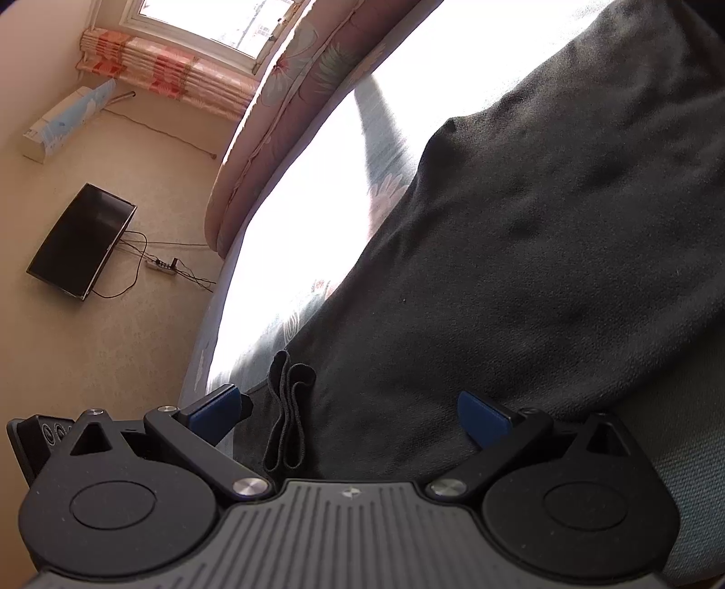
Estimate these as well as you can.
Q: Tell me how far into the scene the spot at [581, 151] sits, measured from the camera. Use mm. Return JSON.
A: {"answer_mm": 123}
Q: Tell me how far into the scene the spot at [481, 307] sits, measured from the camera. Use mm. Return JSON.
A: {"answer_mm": 153}
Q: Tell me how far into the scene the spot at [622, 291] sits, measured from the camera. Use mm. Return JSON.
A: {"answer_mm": 94}
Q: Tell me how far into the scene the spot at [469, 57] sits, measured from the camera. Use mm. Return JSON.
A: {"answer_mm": 254}
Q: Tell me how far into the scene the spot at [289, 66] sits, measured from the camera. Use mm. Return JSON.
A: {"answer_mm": 775}
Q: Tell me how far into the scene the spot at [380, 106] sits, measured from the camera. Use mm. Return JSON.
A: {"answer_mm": 420}
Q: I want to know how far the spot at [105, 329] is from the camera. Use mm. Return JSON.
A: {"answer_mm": 1441}
